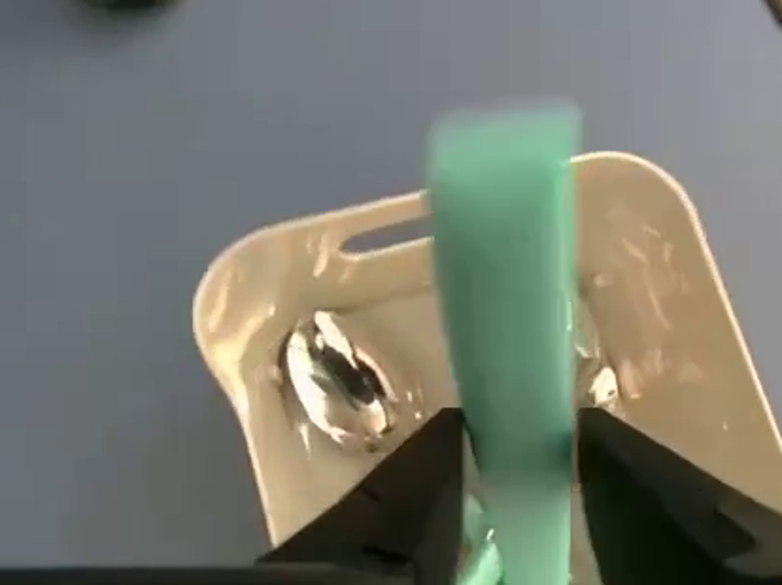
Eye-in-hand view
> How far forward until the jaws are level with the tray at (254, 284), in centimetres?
That'd be 6.4 cm.
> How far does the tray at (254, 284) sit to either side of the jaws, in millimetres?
70 mm left or so.
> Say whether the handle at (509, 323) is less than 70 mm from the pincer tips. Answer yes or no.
yes
